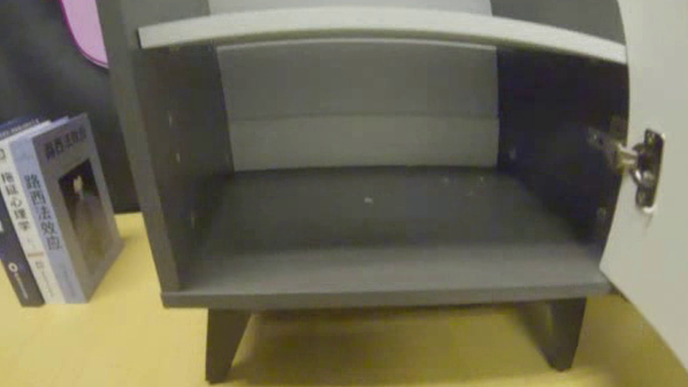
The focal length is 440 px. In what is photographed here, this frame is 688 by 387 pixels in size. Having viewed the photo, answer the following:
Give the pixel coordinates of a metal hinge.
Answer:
(638, 164)

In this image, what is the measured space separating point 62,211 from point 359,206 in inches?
13.47

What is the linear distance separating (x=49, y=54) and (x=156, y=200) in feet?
1.81

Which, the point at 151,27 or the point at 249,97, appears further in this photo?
the point at 249,97

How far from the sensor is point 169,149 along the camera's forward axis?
294mm

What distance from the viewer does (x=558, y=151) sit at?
1.388 ft

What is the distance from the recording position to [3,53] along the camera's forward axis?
1.843 feet

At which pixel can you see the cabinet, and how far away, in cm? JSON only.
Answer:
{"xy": [374, 231], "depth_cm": 38.6}

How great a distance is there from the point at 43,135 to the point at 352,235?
0.37m

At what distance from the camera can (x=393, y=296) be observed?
300mm

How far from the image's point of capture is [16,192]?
0.41 metres

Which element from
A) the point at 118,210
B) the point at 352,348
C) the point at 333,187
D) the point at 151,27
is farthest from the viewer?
the point at 118,210

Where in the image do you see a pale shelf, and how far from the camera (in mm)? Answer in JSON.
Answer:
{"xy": [379, 30], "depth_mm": 257}

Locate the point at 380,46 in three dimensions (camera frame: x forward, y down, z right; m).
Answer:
(0.529, -0.213, 0.056)

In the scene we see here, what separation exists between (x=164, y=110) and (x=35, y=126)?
1.083 feet

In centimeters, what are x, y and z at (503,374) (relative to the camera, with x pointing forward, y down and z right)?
(37.6, 18.4, 16.5)

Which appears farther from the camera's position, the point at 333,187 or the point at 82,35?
the point at 82,35

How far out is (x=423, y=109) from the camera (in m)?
0.56

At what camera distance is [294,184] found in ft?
1.66

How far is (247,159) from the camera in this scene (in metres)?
0.56
